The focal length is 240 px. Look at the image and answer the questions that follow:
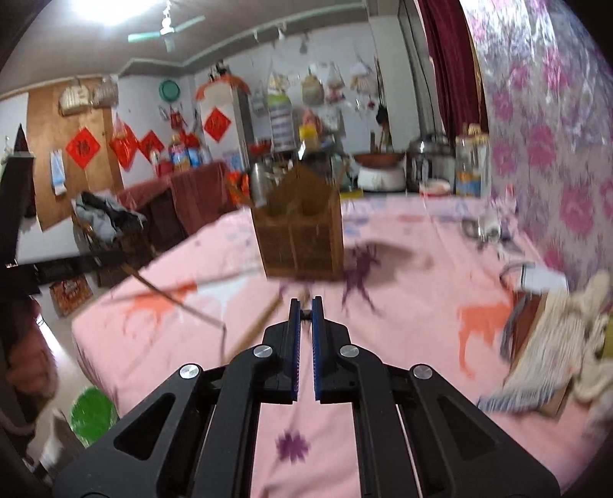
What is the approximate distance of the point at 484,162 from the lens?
0.640m

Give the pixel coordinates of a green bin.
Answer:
(92, 410)

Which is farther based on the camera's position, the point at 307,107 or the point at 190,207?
the point at 307,107

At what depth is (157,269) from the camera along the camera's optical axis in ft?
1.813

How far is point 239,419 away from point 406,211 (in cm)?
70.8

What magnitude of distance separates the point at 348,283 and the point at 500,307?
25.6cm

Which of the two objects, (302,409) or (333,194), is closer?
(302,409)

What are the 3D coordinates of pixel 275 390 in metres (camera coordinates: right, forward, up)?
(-0.010, 0.063, -0.045)

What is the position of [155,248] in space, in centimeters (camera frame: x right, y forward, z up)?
(-166.2, 220.5, -3.7)

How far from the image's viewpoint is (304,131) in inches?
16.17

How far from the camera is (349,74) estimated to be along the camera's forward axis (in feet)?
6.711

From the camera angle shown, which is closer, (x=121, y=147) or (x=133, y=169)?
(x=121, y=147)

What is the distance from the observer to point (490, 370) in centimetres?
17.5

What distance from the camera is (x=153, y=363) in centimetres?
25.7

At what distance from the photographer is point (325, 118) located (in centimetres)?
226.6

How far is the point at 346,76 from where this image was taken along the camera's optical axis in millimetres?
2072

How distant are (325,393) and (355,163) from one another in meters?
1.102

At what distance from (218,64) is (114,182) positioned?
1.836 metres
